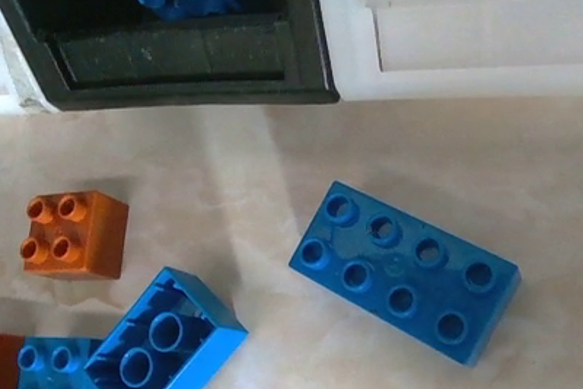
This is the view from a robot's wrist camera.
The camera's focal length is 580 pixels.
Which way should a virtual pan shift the view, left or right, so that the adjoining white bin seen at (x=452, y=3) drifts toward the centre?
right
If the black container seen at (x=96, y=51) were dragged vertically to the bottom of the photo, would the bottom-left quarter contain it?
yes
Turning the picture 90 degrees clockwise into portrait, which half would hold the adjoining white bin seen at (x=452, y=3), the bottom or top?
bottom
